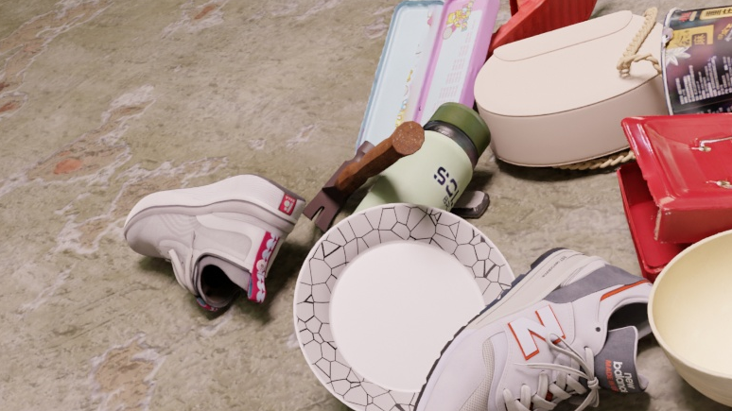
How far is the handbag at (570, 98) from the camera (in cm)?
91.1
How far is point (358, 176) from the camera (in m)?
0.810
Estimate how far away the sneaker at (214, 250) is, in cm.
92.6
